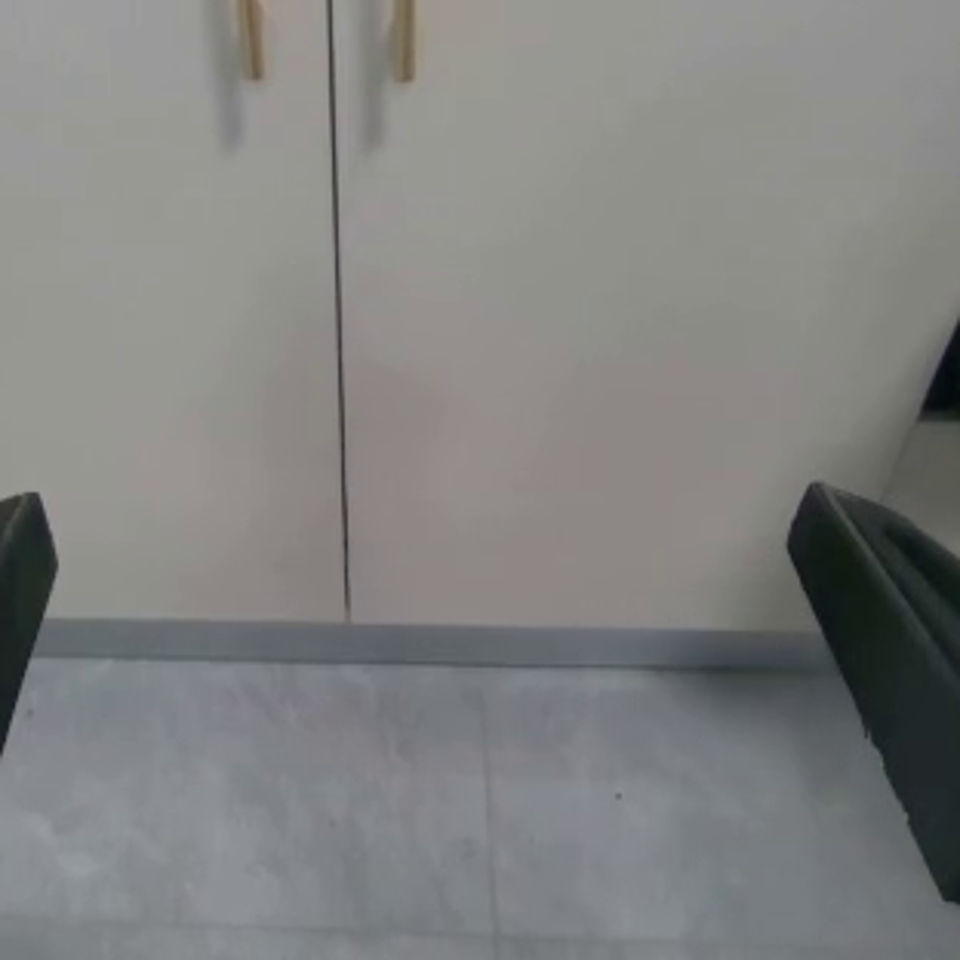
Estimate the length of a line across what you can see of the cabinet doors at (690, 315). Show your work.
Physical size ≈ 41.2 cm
Edge pixels: (343, 315), (955, 315)
Size in the image = 955 − 343 = 612 px
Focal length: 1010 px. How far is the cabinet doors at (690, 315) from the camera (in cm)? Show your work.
Distance = focal length × physical size / size in the image = 1010 × 41.2 / 612 = 68.0 cm
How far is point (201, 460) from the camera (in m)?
0.772
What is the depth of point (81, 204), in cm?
62.9
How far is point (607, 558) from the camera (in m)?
0.840
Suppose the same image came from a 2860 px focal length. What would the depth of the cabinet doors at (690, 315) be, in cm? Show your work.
Distance = focal length × physical size / size in the image = 2860 × 41.2 / 612 = 192.5 cm
